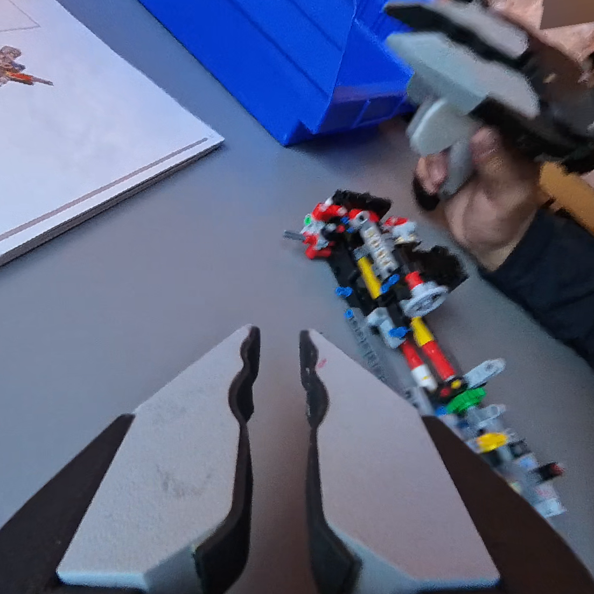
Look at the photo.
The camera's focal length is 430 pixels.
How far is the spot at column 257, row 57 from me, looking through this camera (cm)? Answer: The spot at column 257, row 57 sits about 34.2 cm away.
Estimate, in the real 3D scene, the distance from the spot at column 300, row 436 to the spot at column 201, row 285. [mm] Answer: They're about 91 mm apart.
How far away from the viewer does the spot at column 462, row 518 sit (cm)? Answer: 6.8 cm.
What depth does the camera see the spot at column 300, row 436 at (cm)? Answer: The depth is 19.4 cm.
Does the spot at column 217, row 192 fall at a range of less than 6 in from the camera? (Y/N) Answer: N
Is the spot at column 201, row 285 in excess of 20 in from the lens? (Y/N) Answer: N
